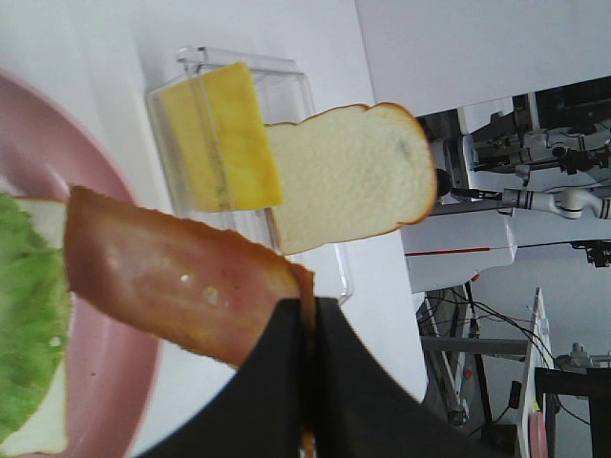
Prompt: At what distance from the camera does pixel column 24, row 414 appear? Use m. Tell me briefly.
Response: 0.183m.

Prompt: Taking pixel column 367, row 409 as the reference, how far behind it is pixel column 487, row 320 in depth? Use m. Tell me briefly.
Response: About 3.264m further away.

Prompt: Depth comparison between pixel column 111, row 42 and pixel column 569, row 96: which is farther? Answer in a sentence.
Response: Pixel column 569, row 96 is more distant.

